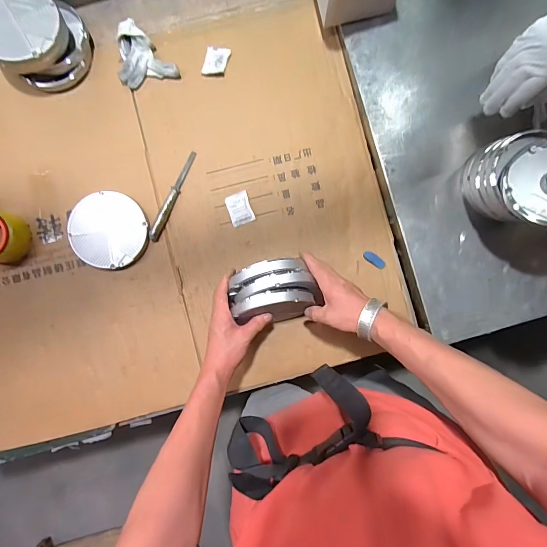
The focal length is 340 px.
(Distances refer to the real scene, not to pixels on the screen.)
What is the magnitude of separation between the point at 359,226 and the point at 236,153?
0.26 m

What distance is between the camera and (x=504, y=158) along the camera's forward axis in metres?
0.52

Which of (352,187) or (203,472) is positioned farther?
(352,187)

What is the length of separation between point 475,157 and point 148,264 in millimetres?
599

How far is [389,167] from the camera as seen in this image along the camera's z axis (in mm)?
610

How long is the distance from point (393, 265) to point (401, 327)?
0.21 meters

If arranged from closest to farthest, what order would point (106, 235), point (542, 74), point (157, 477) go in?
point (157, 477) < point (542, 74) < point (106, 235)

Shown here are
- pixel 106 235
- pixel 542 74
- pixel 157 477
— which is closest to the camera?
pixel 157 477

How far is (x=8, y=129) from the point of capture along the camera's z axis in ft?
2.00

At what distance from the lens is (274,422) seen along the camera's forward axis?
51.2 centimetres

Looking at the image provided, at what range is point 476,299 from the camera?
61.2 centimetres

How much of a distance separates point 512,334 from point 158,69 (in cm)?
137.1

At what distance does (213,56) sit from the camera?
62.9cm

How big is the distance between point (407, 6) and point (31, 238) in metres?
0.78

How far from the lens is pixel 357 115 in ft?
2.09

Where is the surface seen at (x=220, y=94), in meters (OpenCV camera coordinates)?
(-0.098, -0.330, 0.632)

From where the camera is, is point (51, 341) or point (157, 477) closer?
point (157, 477)

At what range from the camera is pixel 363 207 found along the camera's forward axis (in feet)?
2.08

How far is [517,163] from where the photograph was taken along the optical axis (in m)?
0.51

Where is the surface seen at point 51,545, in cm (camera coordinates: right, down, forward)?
(-78.0, 95.8, 120.7)

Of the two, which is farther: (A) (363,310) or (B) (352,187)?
(B) (352,187)

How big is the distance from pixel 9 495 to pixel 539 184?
1.82m

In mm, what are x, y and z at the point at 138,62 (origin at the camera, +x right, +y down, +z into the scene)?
(-245, -382, 622)
